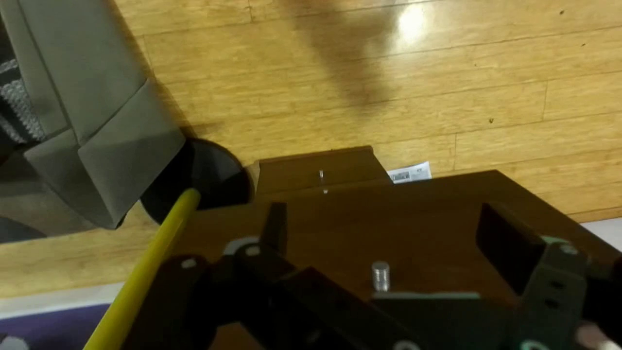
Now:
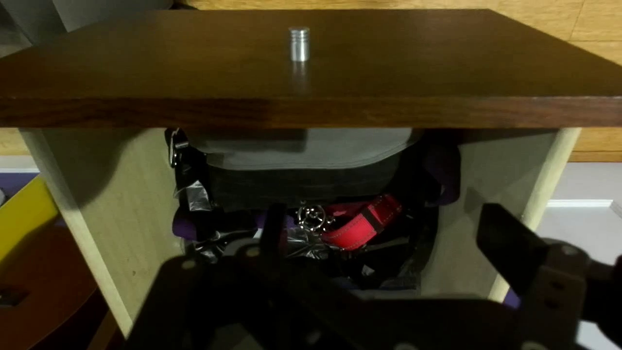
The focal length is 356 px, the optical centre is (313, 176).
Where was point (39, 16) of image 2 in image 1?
[65, 170]
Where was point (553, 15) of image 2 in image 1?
[523, 102]
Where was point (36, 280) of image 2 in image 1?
out of view
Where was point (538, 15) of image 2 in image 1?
[510, 104]
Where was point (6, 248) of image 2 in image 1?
out of view
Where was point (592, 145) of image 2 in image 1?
[588, 205]
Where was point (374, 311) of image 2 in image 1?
on the gripper
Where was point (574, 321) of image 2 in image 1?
on the gripper
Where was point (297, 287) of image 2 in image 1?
on the gripper
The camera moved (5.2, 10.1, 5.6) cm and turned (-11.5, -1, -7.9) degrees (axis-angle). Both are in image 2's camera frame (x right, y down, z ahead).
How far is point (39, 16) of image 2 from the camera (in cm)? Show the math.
Match in image 1: (65, 170)
Lens distortion: small
With the camera's turn undone = (65, 170) rotated by (11.5, 1, 7.9) degrees = (74, 63)
Parallax in y = 63 - 16 = 47 px
Pixels from centre = 63 - 176 = -113 px
Depth = (focal length * move down - pixels from centre * move ahead) / parallax = (356 * 10.1 - (-113) * 5.6) / 47 = (3595.6 - (-632.8)) / 47 = 4228.4 / 47 = 90.0 cm
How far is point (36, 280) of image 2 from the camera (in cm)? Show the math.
Match in image 1: out of view, so can't triangulate
Estimated depth ~ 63.9 cm
